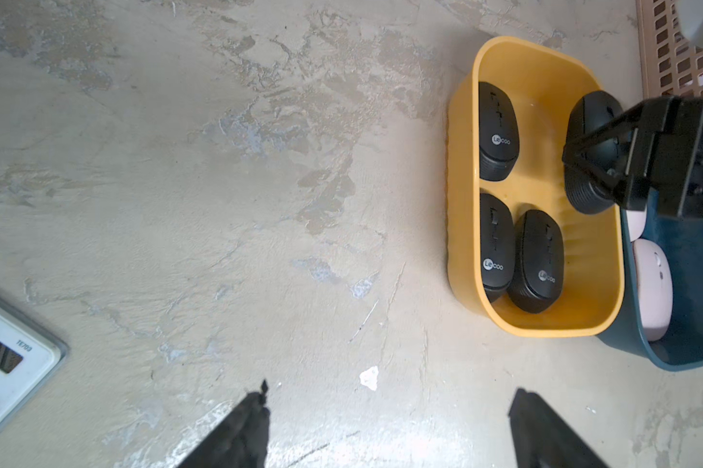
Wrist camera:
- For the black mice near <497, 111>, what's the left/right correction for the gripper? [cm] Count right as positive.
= 9.6
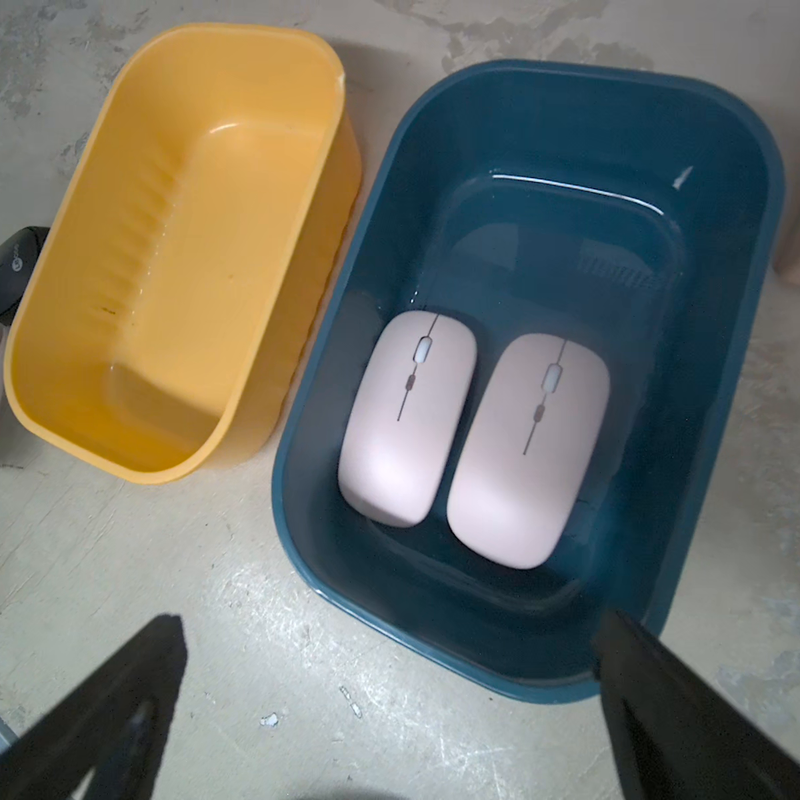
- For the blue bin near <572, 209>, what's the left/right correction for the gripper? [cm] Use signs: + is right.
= 10.2
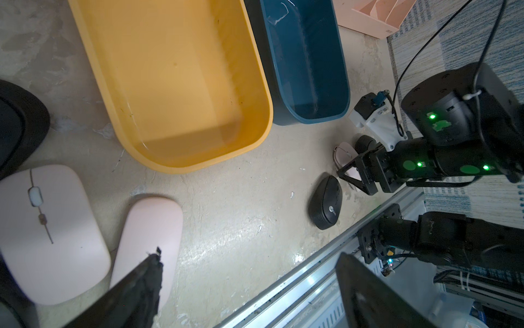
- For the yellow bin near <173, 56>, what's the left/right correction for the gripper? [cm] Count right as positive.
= -10.0
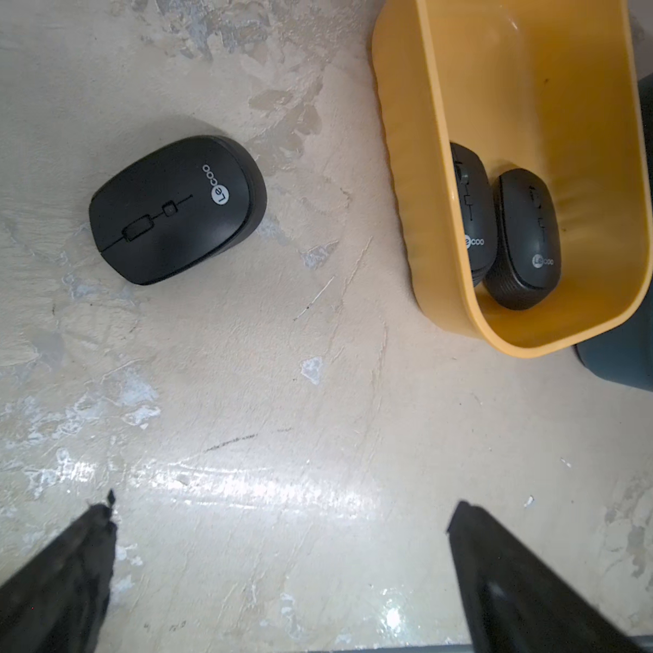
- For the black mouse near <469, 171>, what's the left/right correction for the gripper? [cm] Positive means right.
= 11.9
